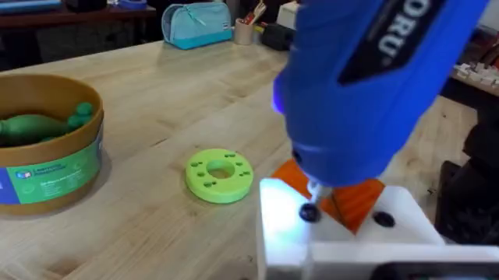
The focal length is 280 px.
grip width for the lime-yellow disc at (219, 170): 0.084 meters
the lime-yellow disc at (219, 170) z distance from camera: 0.381 meters
